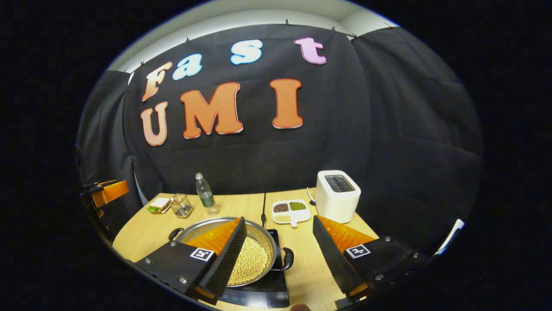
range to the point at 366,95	0.692m
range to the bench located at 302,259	0.316m
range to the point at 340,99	0.706m
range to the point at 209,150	0.744m
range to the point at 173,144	0.686m
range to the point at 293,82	0.670m
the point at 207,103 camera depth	0.661m
